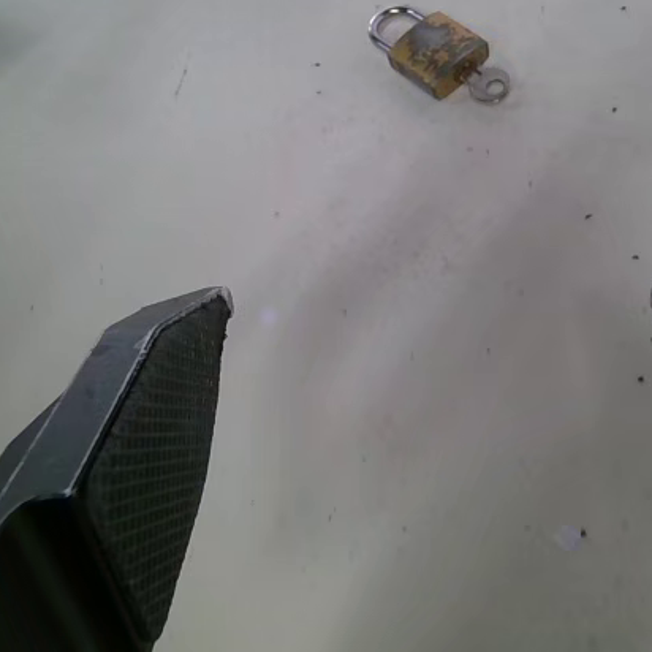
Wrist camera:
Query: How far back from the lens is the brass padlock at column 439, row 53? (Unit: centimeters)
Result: 18.0 centimeters
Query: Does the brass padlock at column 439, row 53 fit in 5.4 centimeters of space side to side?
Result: yes
